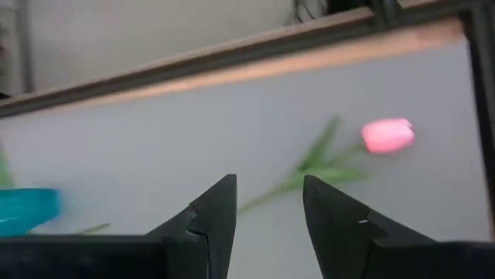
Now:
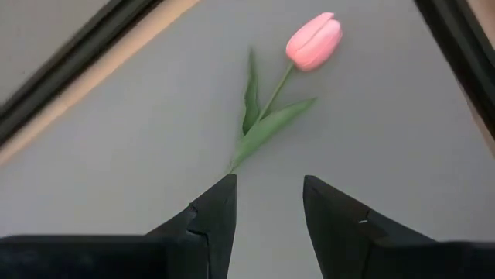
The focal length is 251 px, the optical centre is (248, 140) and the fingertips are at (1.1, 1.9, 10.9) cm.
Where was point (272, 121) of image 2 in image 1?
[327, 173]
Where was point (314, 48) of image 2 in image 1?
[385, 140]
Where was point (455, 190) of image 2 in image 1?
out of view
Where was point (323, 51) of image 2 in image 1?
[392, 145]
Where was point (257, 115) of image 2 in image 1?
[319, 163]
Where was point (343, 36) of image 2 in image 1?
[412, 143]
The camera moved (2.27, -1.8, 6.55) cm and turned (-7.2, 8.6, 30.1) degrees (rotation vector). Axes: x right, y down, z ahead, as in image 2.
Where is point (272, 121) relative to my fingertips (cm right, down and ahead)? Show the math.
Match in image 1: (327, 173)
Lens distortion: small
Corrected for the turn = (327, 173) rotated by (7.2, -8.6, -30.1) degrees = (286, 109)
Shift in x = 286 − 272 = 14 px
Pixels from centre = 286 − 248 = 38 px
Depth = (focal length × move right − pixels from centre × move ahead) ÷ shift = (251 × 2.27 − 38 × 6.55) ÷ 14 = (569.77 − 248.9) ÷ 14 = 320.87 ÷ 14 = 22.9 cm
Right of the camera = (x − centre x) × depth ÷ focal length = (272 − 248) × 22.9 ÷ 251 = 2.2 cm
Down from the camera = (y − centre y) × depth ÷ focal length = (121 − 140) × 22.9 ÷ 251 = -1.7 cm
Offset = (right, down, depth) − fingertips = (2.2, -1.7, 22.9) − (1.1, 1.9, 10.9) = (1.1, -3.6, 12.0) cm
Between the fingers? no
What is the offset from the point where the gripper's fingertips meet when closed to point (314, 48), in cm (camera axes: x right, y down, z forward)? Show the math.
Match in image 1: (385, 140)
Lens distortion: small
Corrected for the turn = (385, 140) rotated by (7.2, -8.6, -30.1) degrees = (318, 54)
Shift in y = 54 − 48 = 6 px, too small to triangulate
Depth ≈ 19.4 cm
Right of the camera = (x − centre x) × depth ÷ focal length = (314 − 248) × 19.4 ÷ 251 = 5.1 cm
Down from the camera = (y − centre y) × depth ÷ focal length = (48 − 140) × 19.4 ÷ 251 = -7.1 cm
Offset = (right, down, depth) − fingertips = (5.1, -7.1, 19.4) − (1.1, 1.9, 10.9) = (4.0, -9.0, 8.5) cm
Between the fingers? no
